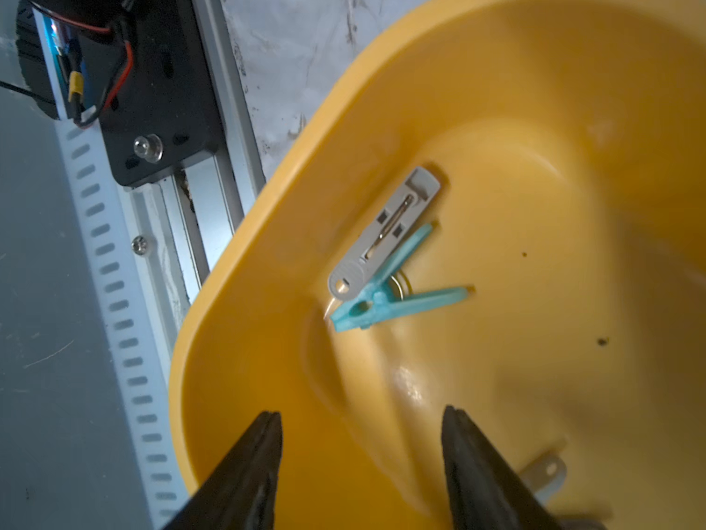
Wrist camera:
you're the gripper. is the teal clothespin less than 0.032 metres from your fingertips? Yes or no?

no

